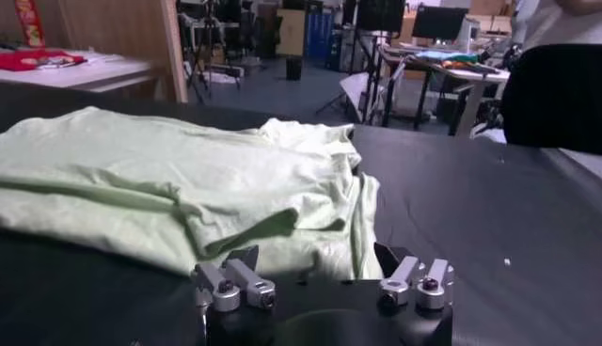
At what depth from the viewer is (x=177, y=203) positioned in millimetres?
316

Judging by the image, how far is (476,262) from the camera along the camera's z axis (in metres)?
0.284

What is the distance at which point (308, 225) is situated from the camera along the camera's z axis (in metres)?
0.303

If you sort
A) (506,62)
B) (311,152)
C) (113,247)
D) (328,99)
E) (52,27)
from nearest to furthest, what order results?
(113,247) < (311,152) < (52,27) < (506,62) < (328,99)

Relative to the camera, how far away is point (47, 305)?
22.2 cm

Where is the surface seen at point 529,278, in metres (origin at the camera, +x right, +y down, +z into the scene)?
(0.197, 0.088, 0.268)

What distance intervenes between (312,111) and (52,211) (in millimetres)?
3440

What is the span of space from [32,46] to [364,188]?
1.627m

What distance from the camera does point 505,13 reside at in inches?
216.27

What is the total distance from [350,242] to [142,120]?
453 mm

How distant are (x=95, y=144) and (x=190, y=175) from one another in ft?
0.621

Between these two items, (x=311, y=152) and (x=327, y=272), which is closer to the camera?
(x=327, y=272)

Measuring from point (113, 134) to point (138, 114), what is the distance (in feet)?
0.400

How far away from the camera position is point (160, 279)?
24.9 cm

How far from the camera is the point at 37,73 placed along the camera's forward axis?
880mm

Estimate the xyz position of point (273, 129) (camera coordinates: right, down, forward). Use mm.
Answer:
(-53, -87, 549)

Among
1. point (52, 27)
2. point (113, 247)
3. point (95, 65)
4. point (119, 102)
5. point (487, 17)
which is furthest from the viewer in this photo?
point (487, 17)

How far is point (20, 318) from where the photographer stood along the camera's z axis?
0.697 feet

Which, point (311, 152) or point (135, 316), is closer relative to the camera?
point (135, 316)

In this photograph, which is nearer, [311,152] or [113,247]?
[113,247]

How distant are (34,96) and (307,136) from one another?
60.8cm

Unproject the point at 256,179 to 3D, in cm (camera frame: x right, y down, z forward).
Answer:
(-5.9, 0.1, 39.0)

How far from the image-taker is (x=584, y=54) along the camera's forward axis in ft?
1.989
